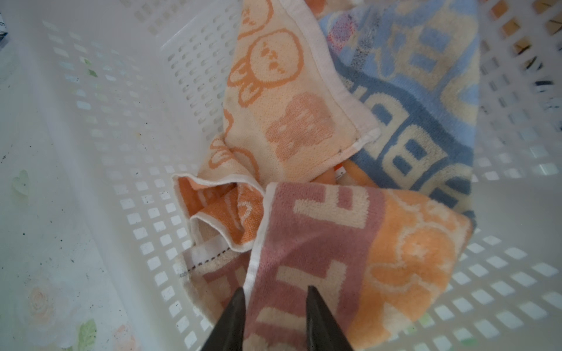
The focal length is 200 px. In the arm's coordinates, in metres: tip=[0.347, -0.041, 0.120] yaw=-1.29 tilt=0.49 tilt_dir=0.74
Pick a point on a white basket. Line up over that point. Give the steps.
White basket: at (135, 121)
Where the gripper would land: (281, 278)
Error right in the picture ≈ -0.127 m
Error up in the picture ≈ 0.098 m
Picture right, in the arm's axes = (cos(yaw), sin(yaw)) = (cos(-1.29), sin(-1.29)) = (0.277, -0.961)
Picture up, in the arm's axes = (-sin(yaw), cos(yaw)) = (0.961, 0.277)
Move = error right · picture right + error up · picture up = -0.127 · (0.277, -0.961) + 0.098 · (0.961, 0.277) = (0.059, 0.149) m
Goal = tip + move = (0.347, -0.041) + (0.059, 0.149) = (0.406, 0.108) m
Distance to move = √(0.059² + 0.149²) = 0.160 m
Lined up already (within 0.02 m)? 0.160 ≥ 0.02, so no
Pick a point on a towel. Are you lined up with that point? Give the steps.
Towel: at (404, 51)
Where the gripper would land: (281, 278)
Error right in the picture ≈ 0.076 m
Error up in the picture ≈ 0.133 m
Picture right, in the arm's axes = (cos(yaw), sin(yaw)) = (cos(-1.29), sin(-1.29)) = (0.277, -0.961)
Picture up, in the arm's axes = (-sin(yaw), cos(yaw)) = (0.961, 0.277)
Move = error right · picture right + error up · picture up = 0.076 · (0.277, -0.961) + 0.133 · (0.961, 0.277) = (0.149, -0.036) m
Goal = tip + move = (0.347, -0.041) + (0.149, -0.036) = (0.496, -0.077) m
Distance to move = √(0.149² + (-0.036)²) = 0.153 m
Lined up (within 0.02 m)? 0.153 ≥ 0.02, so no
